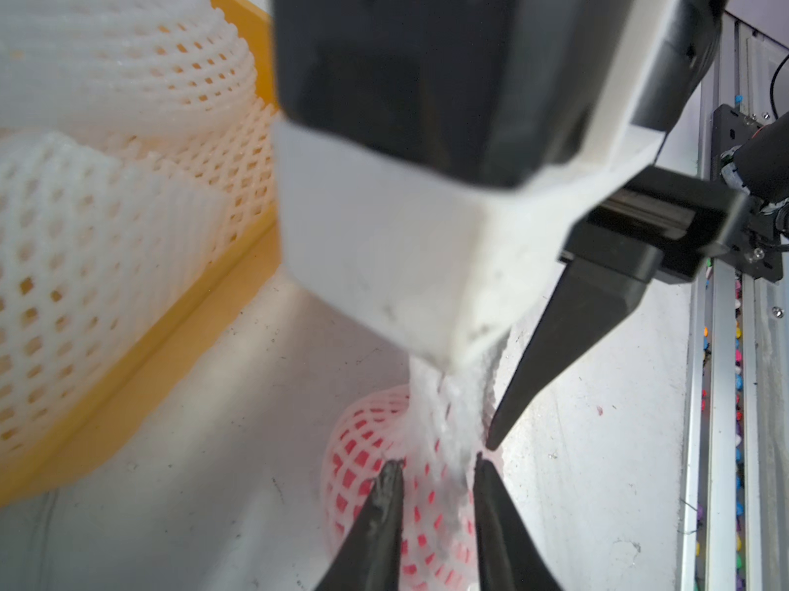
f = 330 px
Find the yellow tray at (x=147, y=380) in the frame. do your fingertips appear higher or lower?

Lower.

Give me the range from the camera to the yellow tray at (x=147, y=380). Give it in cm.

About 13.3 centimetres.

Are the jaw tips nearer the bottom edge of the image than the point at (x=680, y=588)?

No.

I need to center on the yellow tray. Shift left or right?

Left.

